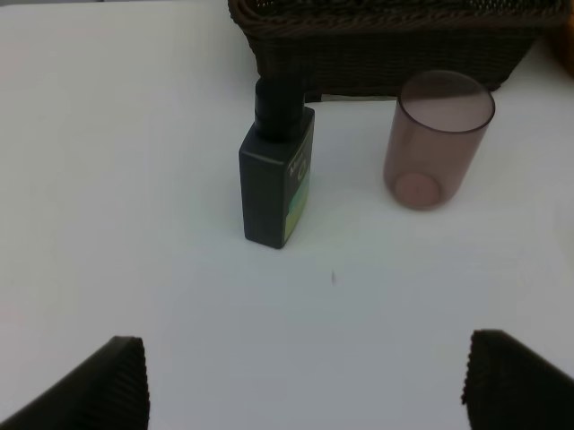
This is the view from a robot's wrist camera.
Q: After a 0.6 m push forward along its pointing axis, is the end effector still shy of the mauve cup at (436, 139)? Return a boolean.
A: False
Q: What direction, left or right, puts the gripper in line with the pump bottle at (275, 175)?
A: Left
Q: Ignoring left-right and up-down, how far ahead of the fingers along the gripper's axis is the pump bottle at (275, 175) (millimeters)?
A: 228 mm
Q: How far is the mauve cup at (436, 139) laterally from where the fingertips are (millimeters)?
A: 98 mm to the right
